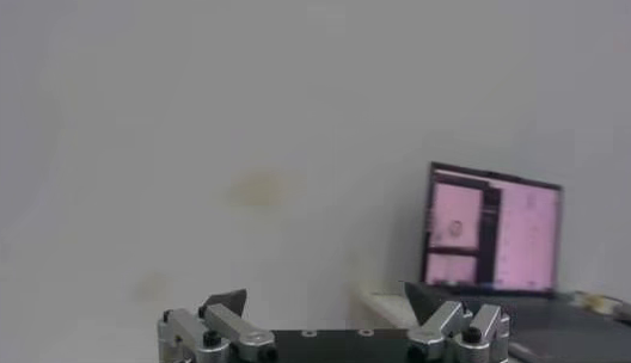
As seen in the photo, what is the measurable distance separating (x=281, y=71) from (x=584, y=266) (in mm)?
869

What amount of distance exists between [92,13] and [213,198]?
0.347 meters

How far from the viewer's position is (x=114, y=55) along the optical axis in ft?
2.085

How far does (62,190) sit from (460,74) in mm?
781

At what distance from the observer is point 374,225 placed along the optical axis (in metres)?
0.785

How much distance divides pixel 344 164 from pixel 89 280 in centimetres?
48.6

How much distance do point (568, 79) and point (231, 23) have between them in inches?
30.55

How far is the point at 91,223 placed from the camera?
2.045 ft

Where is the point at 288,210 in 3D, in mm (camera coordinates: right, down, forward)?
(-50, 55, 729)

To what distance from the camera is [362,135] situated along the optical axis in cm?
77.6

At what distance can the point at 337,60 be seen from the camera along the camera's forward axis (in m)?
0.759

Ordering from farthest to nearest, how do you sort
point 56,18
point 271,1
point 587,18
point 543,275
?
point 587,18 → point 543,275 → point 271,1 → point 56,18

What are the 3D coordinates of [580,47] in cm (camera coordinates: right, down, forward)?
(62.1, -31.4, 94.2)

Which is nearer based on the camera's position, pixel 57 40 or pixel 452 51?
pixel 57 40

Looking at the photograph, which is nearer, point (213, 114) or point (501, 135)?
point (213, 114)

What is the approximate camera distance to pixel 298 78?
0.734 metres

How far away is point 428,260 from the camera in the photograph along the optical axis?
71.9cm

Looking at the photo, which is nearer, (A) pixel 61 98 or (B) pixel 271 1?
(A) pixel 61 98

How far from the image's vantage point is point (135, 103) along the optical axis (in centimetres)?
64.6

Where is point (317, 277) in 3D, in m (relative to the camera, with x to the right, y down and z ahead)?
(0.003, 0.184, 0.747)

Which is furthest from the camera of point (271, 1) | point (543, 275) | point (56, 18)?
point (543, 275)

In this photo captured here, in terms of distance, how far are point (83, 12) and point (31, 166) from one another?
253mm

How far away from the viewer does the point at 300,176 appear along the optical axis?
0.737 meters
